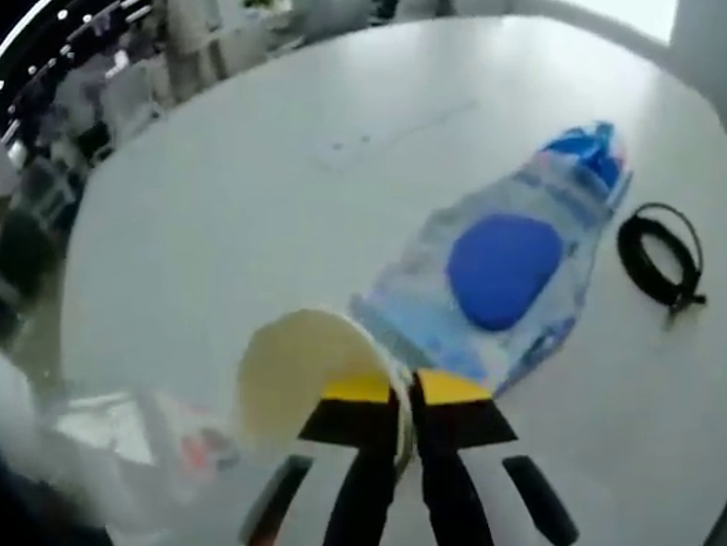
Q1. What's the range from the camera to the point at [520, 126]?
A1. Depth: 0.31m.

Q2. how far apart the point at [233, 414] and the point at [324, 301]
A2. Straight line: 0.11m.

Q3. How much more depth does the point at [450, 44] have than the point at [324, 301]?
A3. Just about 0.32m.

Q4. If I'm looking through this camera, how far away is the point at [486, 270]?
A4. Maybe 0.19m.

Q5. distance camera the point at [327, 268]
A5. The depth is 0.23m.

Q6. What's the depth to the point at [233, 414]?
A6. About 0.17m from the camera.

Q7. How far off is the point at [520, 126] from the point at [377, 135]?
A7. Estimated: 0.19m.

